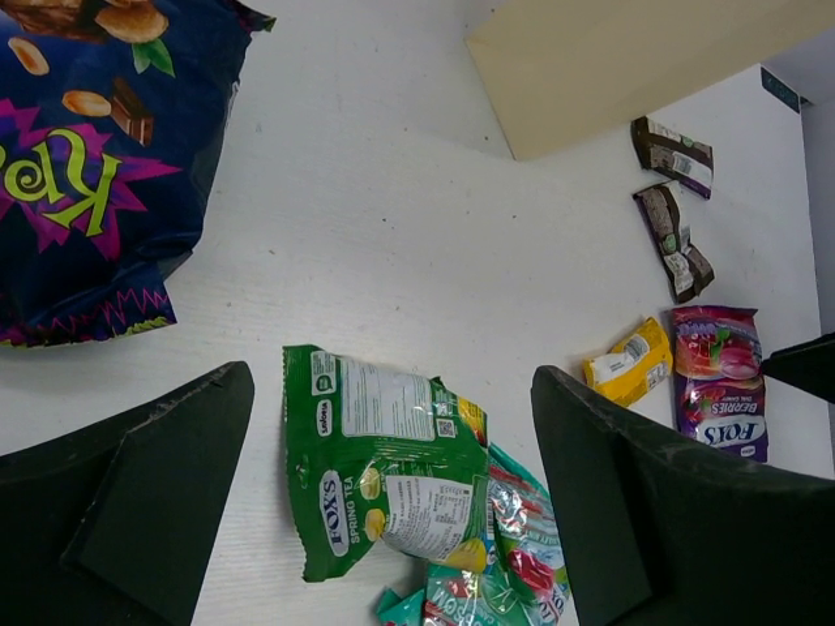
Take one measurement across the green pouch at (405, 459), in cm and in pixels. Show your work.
True size ≈ 12.3 cm
Endpoints: (287, 464), (486, 456)
Size in pixels = sqrt((486 - 287)^2 + (464 - 456)^2) = 199 px
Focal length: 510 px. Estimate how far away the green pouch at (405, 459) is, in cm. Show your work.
Distance from the camera = focal length * true size / size in pixels = 510 * 12.3 / 199 = 31.5 cm
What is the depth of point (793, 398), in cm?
63.3
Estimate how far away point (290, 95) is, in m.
0.344
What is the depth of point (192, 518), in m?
0.112
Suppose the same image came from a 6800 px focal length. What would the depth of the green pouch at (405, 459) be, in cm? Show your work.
Distance from the camera = focal length * true size / size in pixels = 6800 * 12.3 / 199 = 420.3 cm
